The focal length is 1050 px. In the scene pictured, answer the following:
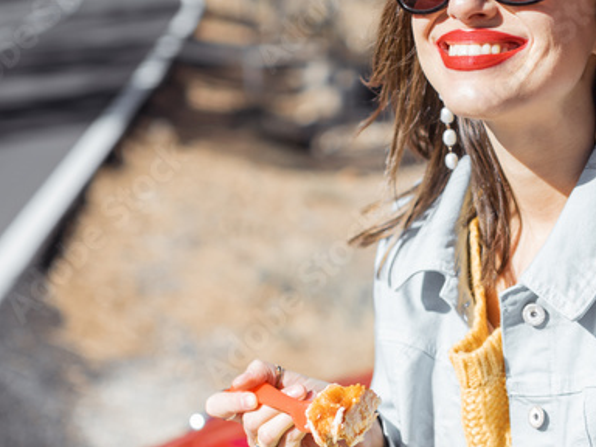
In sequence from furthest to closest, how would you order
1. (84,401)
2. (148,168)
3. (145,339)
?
1. (148,168)
2. (145,339)
3. (84,401)

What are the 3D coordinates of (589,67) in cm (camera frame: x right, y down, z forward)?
(42, -23, 149)

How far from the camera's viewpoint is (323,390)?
1.53 meters

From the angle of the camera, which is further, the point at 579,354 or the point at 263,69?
the point at 263,69

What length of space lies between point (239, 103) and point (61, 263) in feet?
31.1

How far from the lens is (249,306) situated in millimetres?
7291

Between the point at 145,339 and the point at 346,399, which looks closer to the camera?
the point at 346,399

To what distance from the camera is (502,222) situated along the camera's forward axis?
163cm

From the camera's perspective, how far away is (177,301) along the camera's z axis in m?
7.49

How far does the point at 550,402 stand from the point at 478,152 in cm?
48

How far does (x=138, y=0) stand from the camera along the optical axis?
111 ft

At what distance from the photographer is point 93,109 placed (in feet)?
50.5

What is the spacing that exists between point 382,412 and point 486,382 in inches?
10.1

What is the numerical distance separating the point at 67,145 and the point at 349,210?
4.17 meters

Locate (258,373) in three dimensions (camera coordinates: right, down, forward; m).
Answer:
(-0.05, 0.21, 1.49)

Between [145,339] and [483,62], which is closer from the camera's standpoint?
[483,62]

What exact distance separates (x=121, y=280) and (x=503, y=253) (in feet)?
21.4

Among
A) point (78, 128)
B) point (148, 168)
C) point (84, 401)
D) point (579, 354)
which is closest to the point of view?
point (579, 354)

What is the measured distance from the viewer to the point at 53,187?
10.7 meters

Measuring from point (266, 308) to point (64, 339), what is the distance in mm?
1334

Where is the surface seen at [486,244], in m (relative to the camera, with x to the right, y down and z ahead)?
(0.29, 0.03, 1.62)

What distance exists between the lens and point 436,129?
181cm

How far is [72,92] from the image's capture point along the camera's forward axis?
671 inches
